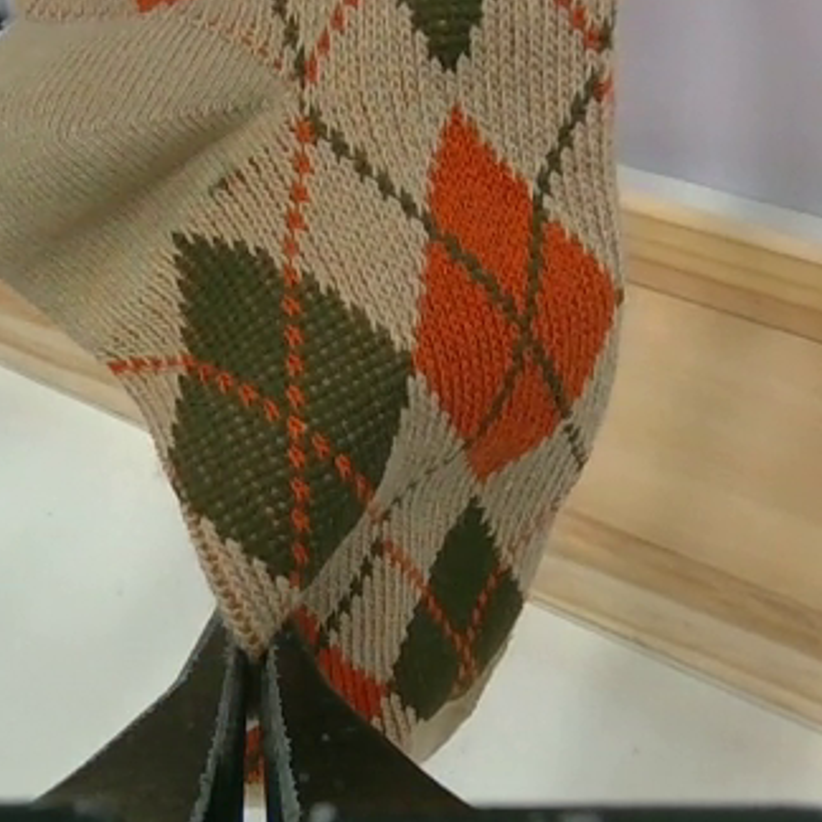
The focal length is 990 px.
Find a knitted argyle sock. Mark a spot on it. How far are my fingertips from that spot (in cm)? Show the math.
Where the fingertips would meet: pixel (251, 627), depth ≈ 14.9 cm
Knitted argyle sock: pixel (282, 145), depth ≈ 12.2 cm
Ahead = object depth - fingertip depth = 12.2 - 14.9 = -2.7 cm
Right of the fingertips ≈ 0.4 cm
Down from the fingertips ≈ -6.3 cm
Distance = sqrt(ahead^2 + right^2 + down^2) = sqrt((-2.7)^2 + 0.4^2 + (-6.3)^2) = 6.9 cm
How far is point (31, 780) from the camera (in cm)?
39.6
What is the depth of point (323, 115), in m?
0.121
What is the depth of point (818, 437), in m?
0.477
